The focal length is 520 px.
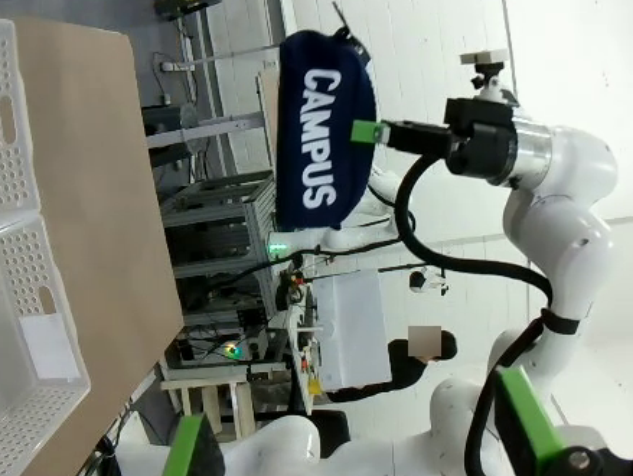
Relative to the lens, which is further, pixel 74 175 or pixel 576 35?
pixel 576 35

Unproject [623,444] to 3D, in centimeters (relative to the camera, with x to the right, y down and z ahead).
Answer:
(226.4, 152.7, 319.4)

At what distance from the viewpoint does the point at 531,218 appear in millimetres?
598

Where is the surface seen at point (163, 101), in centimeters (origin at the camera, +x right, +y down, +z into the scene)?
(-101.7, -90.5, 330.3)

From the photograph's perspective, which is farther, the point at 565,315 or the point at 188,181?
the point at 188,181

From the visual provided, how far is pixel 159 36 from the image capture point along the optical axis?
10.827 feet

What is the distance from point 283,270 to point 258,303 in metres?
0.228

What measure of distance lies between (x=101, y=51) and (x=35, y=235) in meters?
0.435

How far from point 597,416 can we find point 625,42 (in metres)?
3.110

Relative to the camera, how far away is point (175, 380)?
8.469ft

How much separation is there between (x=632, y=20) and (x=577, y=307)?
4292mm

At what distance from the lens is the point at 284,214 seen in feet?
1.785

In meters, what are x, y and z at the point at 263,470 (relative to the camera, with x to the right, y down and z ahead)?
(-0.094, 0.399, 0.836)

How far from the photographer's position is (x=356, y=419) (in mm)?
3740

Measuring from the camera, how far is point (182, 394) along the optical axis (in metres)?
2.756

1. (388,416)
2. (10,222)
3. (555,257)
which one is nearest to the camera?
(10,222)

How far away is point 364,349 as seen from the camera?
251.3cm

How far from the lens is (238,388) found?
108.19 inches

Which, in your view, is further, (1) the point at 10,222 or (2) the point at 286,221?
(2) the point at 286,221

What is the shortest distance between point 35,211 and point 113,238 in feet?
1.014

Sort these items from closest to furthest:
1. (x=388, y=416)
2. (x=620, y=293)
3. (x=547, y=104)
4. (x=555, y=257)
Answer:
1. (x=555, y=257)
2. (x=388, y=416)
3. (x=547, y=104)
4. (x=620, y=293)

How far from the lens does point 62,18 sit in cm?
206.7

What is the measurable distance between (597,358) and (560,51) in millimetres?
2796
